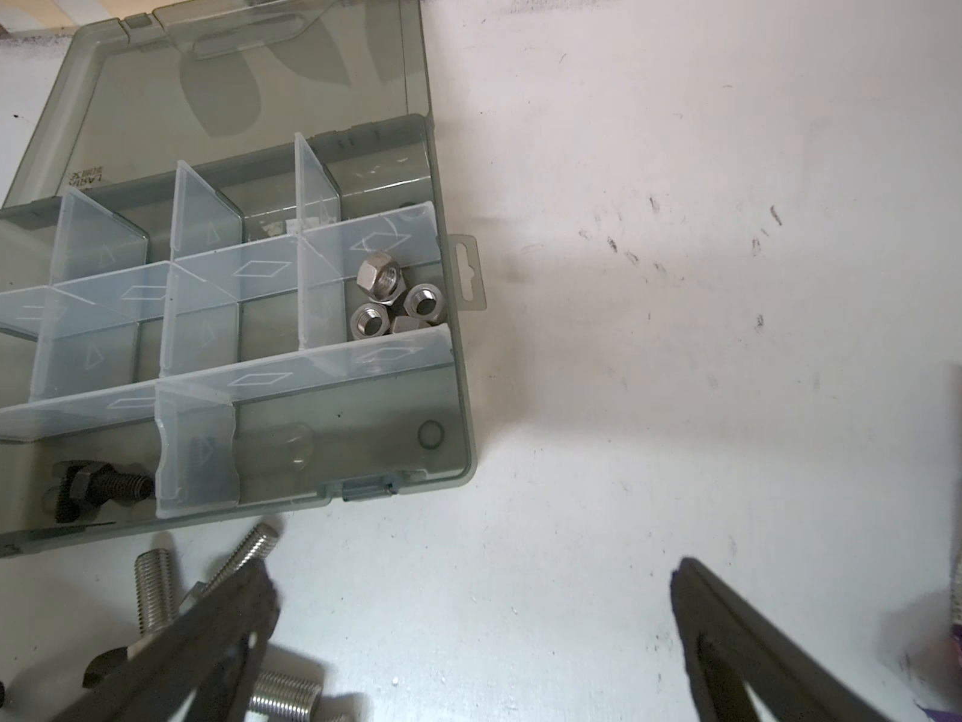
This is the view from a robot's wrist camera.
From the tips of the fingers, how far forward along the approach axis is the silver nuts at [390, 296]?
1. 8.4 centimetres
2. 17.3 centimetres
2. 17.3 centimetres
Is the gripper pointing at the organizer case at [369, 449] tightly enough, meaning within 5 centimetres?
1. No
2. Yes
1. No
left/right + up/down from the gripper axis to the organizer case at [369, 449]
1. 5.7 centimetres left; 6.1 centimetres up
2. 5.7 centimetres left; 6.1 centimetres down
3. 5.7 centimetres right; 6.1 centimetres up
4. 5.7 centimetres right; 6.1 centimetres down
2. 5.7 centimetres left; 6.1 centimetres down
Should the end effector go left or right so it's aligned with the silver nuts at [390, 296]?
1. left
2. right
1. left
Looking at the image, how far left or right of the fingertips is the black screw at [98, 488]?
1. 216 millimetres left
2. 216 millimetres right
1. 216 millimetres left
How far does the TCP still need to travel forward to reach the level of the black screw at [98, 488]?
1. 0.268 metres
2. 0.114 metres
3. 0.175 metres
2. 0.114 metres
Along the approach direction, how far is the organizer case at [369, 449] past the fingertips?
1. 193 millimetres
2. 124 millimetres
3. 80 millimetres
2. 124 millimetres
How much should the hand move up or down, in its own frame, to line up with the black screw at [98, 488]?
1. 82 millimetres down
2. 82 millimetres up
1. 82 millimetres down
